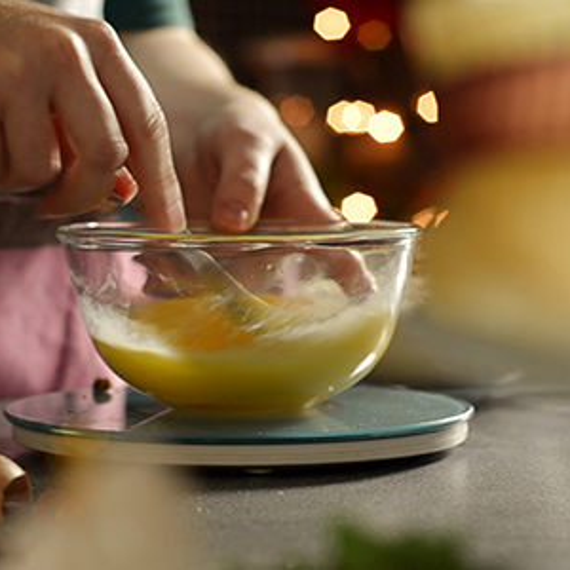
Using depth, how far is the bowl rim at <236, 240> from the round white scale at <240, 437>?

8.8 centimeters

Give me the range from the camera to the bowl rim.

68.2 centimeters

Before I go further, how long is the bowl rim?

16.3 centimeters

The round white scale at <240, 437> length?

19.6 centimeters

